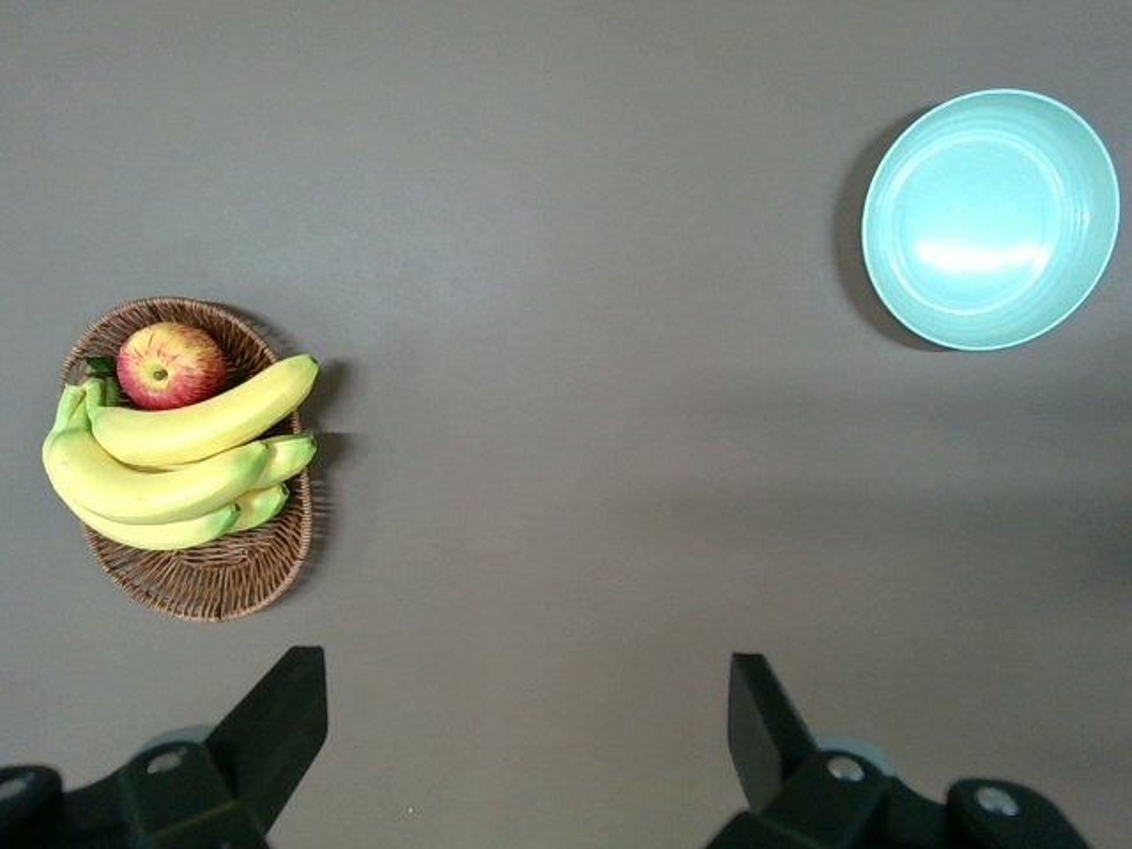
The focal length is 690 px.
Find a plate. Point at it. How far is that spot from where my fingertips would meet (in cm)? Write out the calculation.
Where the fingertips would meet: at (528, 691), depth ≈ 16.4 cm
Plate: at (993, 202), depth ≈ 54.8 cm
Forward = object depth - fingertip depth = 54.8 - 16.4 = 38.4 cm
Right of the fingertips ≈ 35.0 cm
Down from the fingertips ≈ -24.8 cm
Total distance = √(forward² + right² + down²) = √(38.4² + 35.0² + (-24.8)²) = 57.6 cm
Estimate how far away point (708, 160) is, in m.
0.554
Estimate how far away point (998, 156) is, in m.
0.541
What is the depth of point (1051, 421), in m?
0.580
